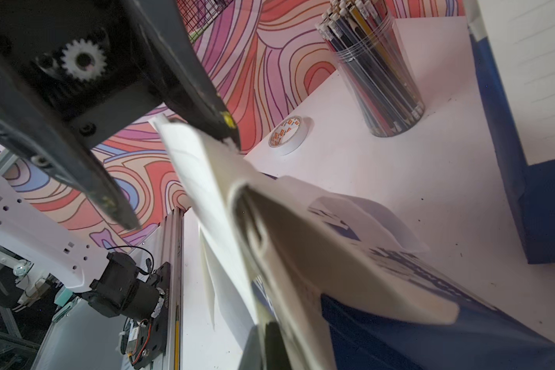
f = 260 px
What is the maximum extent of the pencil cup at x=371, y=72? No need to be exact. around 6in
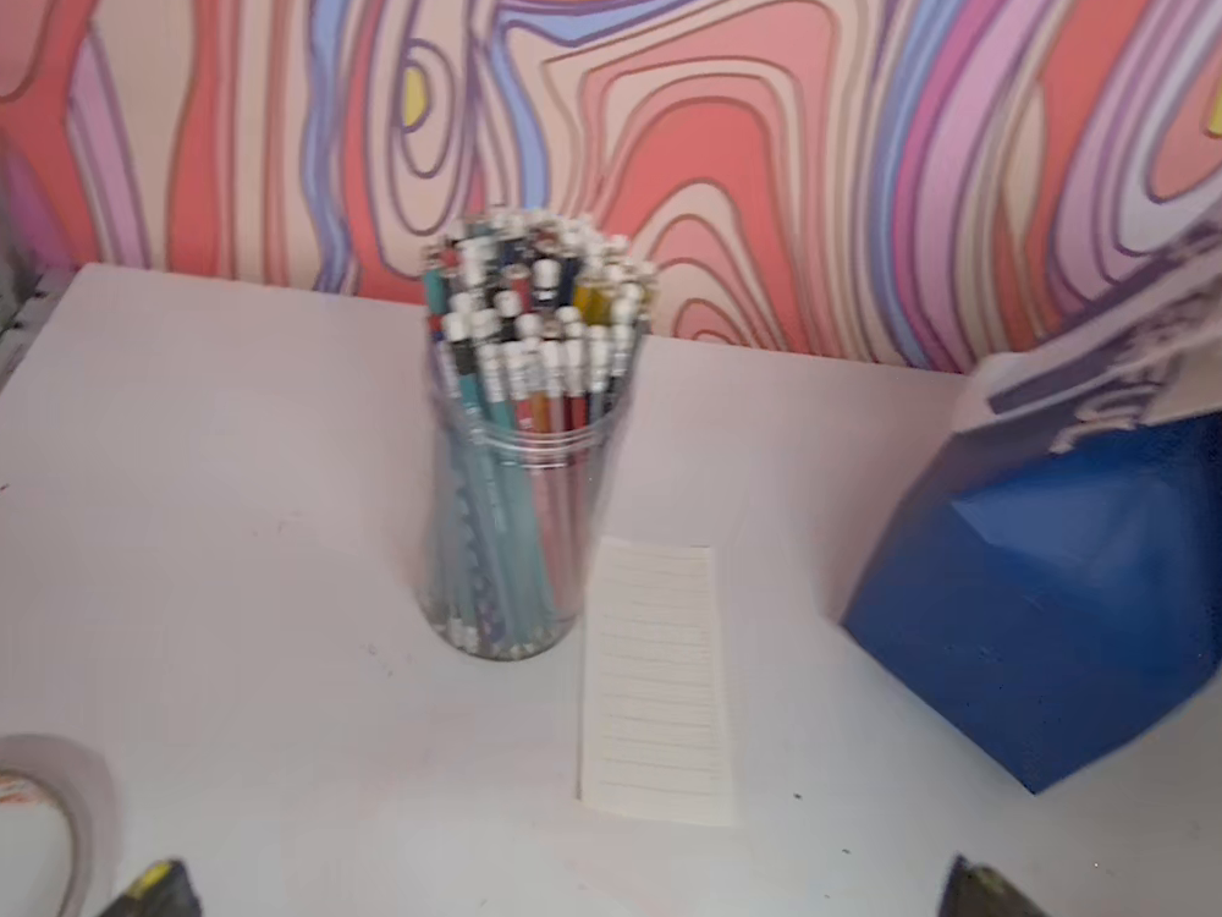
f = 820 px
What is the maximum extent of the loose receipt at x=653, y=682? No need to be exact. around 5in
